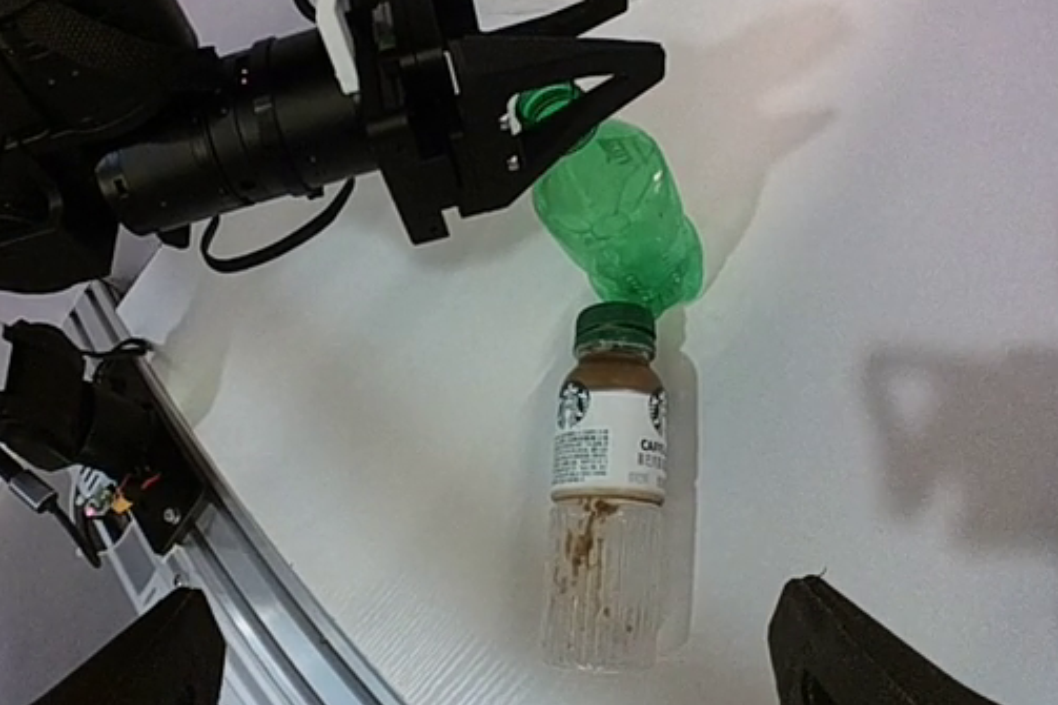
Seen from the camera, of the green bottle at pixel (606, 198) and the small green cap at pixel (606, 320) the further one is the small green cap.
A grasp on the labelled bottle at pixel (606, 482) requires a jaw opening of about 5.0 cm.
The camera sees the labelled bottle at pixel (606, 482) at a depth of 29.7 cm.
